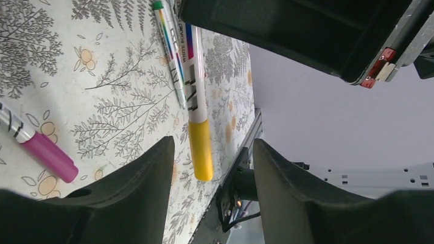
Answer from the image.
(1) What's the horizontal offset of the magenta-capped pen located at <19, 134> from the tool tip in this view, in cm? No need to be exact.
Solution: It comes to 11 cm to the left.
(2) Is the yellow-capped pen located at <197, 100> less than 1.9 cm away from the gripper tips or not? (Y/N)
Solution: N.
